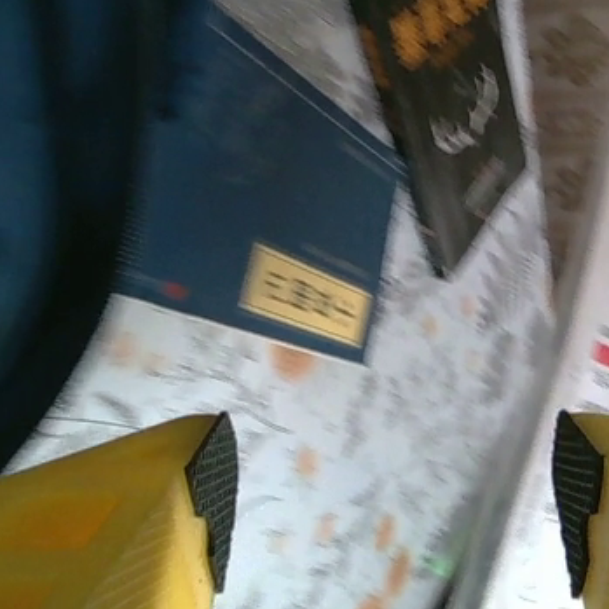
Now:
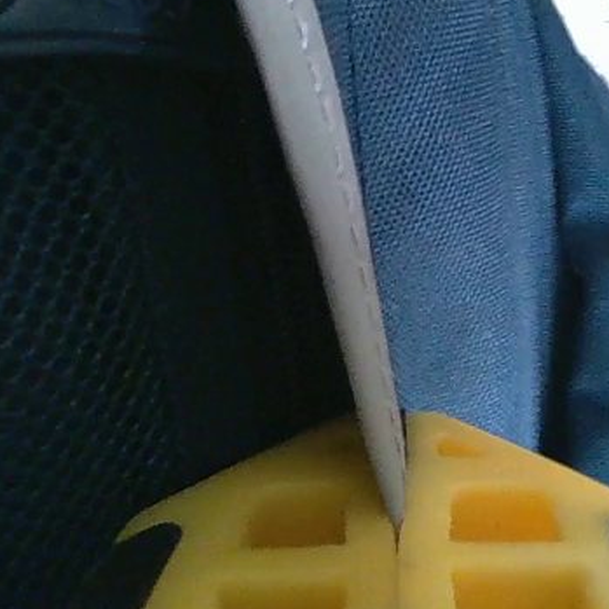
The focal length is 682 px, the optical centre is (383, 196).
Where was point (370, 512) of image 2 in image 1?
on the gripper
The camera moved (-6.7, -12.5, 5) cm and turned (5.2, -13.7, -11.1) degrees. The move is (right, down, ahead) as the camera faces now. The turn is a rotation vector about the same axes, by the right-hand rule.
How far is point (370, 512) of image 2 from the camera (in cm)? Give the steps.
Match in image 1: it moves with the camera, so can't triangulate
Estimated depth ≈ 6.5 cm
